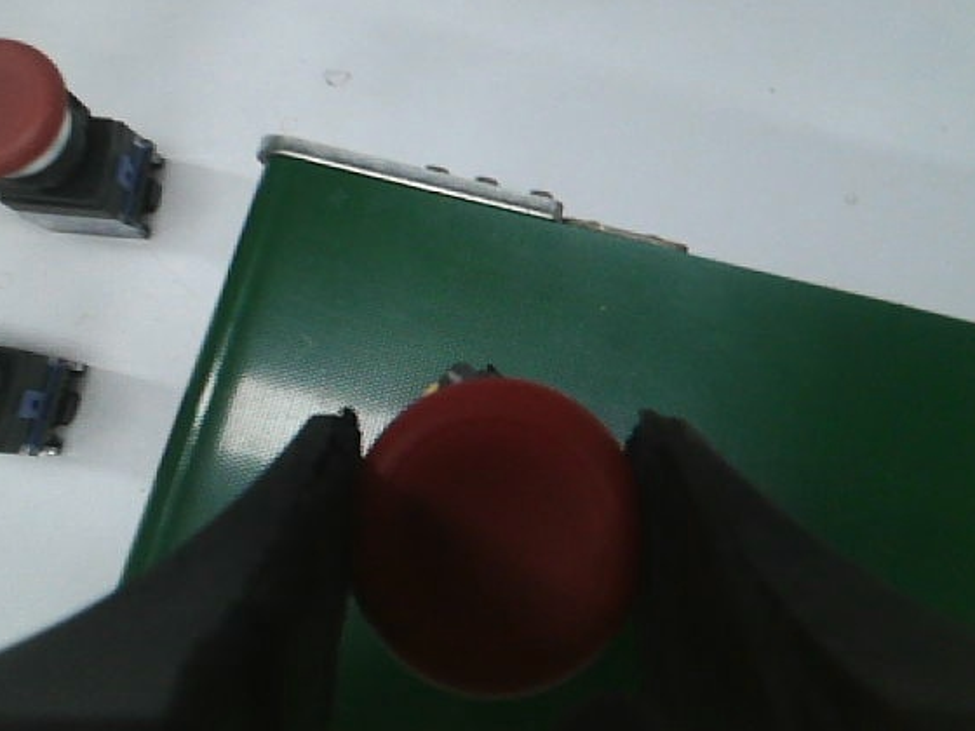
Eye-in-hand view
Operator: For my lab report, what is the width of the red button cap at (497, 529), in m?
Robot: roughly 0.036 m
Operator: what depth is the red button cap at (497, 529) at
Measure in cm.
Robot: roughly 10.8 cm
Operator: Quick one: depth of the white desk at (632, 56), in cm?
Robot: roughly 31.9 cm
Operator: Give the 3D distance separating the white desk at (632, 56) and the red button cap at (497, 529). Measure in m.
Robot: roughly 0.245 m
